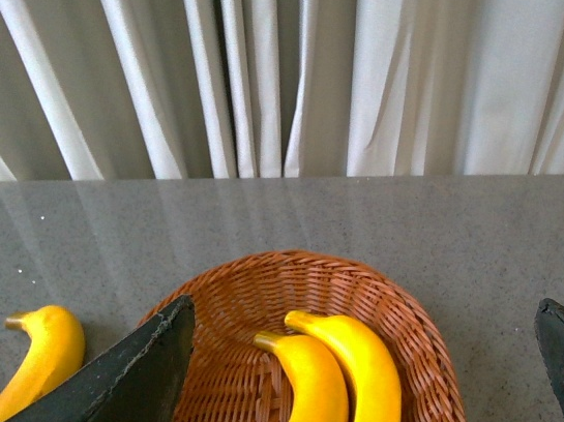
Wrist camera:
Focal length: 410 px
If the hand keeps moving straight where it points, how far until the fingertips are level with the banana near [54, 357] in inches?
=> 6.0
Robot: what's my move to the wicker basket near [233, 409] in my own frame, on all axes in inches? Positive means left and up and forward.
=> [3.3, -8.6, 4.9]
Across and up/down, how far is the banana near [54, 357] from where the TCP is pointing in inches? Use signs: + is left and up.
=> [9.2, -7.7]
